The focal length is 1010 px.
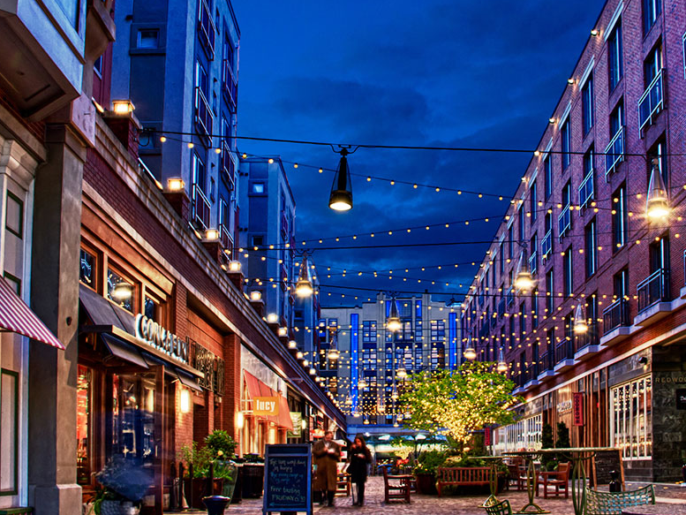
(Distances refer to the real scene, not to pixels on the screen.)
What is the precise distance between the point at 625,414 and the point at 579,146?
1238cm

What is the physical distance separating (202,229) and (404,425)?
1030 centimetres

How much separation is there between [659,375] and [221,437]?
14215 millimetres

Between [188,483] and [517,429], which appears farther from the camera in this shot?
[517,429]

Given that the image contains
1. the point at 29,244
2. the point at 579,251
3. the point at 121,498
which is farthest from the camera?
the point at 579,251

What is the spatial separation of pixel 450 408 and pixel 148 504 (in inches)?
735

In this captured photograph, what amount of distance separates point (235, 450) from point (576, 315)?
2006 centimetres

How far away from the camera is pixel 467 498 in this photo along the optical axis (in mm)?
23217

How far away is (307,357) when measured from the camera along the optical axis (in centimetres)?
7270

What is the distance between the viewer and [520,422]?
6602cm

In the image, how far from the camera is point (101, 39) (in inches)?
566

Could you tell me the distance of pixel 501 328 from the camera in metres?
70.9

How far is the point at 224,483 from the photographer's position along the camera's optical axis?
22019mm

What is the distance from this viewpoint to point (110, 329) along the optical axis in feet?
47.0

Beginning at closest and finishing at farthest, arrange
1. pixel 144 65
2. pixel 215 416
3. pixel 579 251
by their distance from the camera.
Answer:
pixel 215 416
pixel 144 65
pixel 579 251

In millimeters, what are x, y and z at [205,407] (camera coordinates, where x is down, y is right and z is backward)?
(3833, -3505, -26384)

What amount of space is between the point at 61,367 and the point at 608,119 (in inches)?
1071

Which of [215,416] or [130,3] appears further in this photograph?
[130,3]

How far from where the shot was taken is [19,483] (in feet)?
42.4

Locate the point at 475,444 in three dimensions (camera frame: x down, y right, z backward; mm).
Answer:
(5277, 3740, -28536)

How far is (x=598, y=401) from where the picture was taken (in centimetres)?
3914

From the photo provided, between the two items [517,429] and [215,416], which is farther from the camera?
[517,429]

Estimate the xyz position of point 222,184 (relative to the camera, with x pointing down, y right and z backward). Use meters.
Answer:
(-3.09, -5.06, -42.84)
